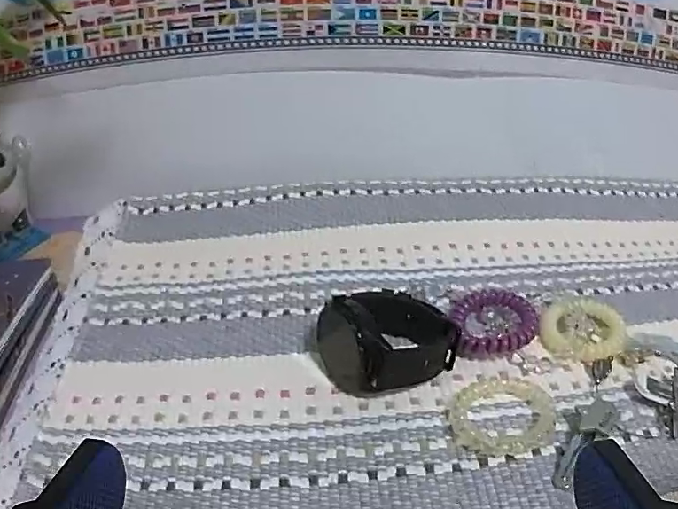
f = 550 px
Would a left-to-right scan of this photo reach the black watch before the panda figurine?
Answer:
no
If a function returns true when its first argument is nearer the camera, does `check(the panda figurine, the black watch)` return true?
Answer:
no
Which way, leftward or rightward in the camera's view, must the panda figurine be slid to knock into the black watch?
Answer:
rightward
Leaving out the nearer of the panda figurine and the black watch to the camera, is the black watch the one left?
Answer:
no
